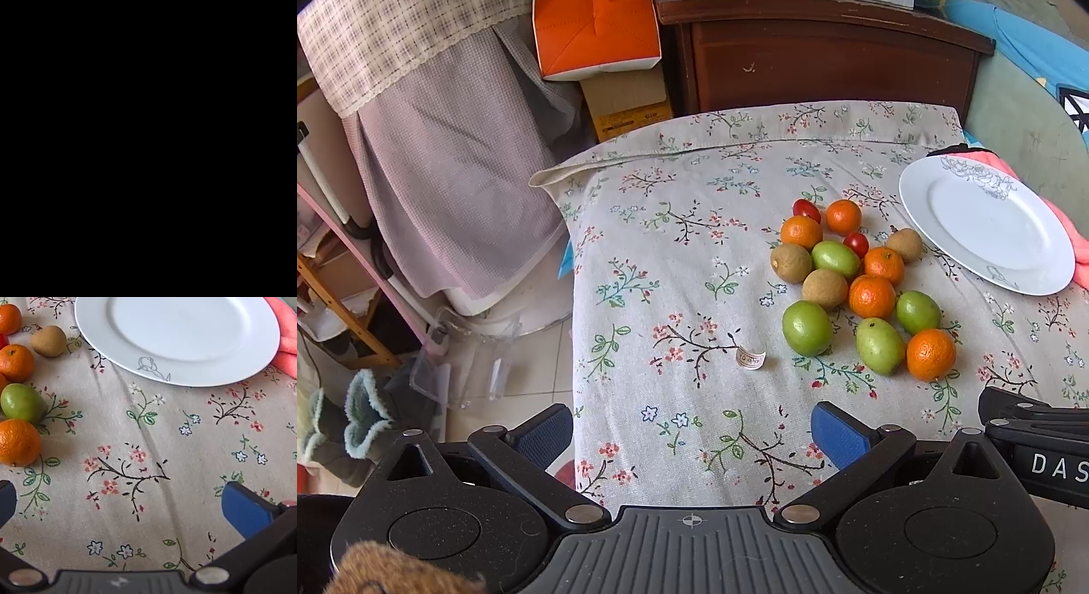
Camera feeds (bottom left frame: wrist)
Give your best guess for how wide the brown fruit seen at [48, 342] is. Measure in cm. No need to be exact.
3 cm
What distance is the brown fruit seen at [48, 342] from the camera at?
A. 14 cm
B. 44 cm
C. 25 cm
C. 25 cm
